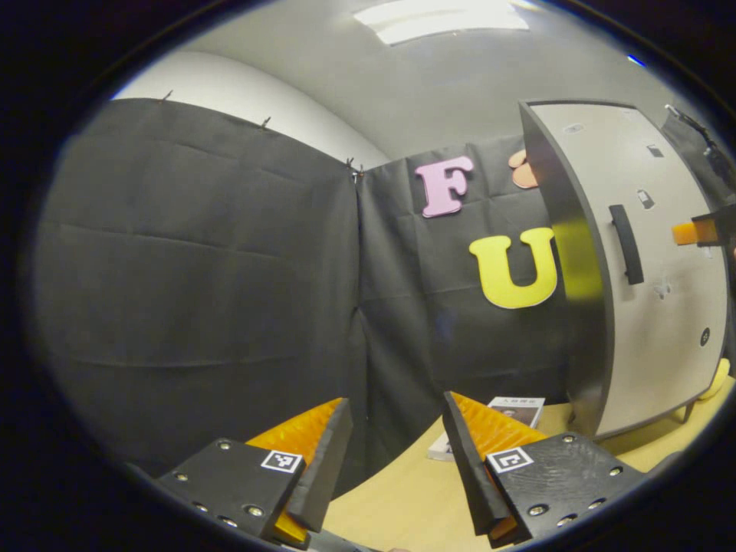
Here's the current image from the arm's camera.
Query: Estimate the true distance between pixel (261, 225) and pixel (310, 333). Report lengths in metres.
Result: 0.550 metres
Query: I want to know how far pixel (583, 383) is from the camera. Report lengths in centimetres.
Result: 33.7 centimetres
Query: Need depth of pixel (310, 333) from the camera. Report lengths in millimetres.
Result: 992 millimetres
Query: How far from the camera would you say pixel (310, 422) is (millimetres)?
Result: 111 millimetres
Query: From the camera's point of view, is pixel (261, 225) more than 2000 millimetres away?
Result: No
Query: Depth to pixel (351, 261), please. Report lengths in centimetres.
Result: 129.6 centimetres
